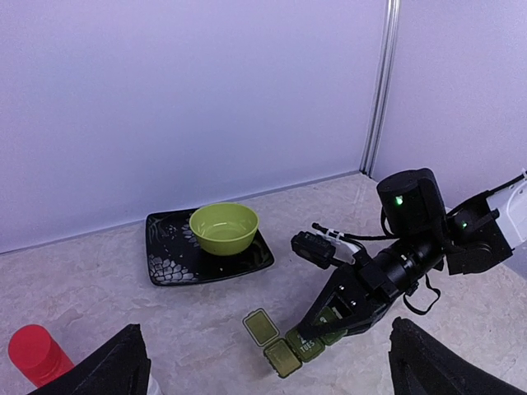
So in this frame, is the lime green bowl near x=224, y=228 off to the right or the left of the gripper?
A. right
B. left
B. left
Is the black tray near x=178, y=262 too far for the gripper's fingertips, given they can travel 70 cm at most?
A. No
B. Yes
A. No
